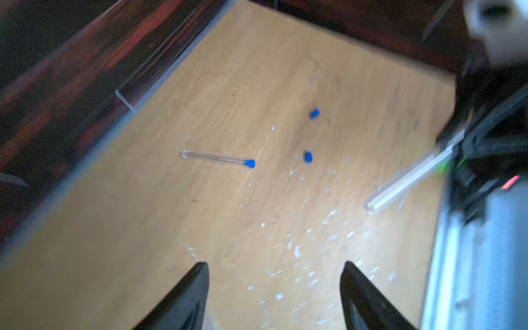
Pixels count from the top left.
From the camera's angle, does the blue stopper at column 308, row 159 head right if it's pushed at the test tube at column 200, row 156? no
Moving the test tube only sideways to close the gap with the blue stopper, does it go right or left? right
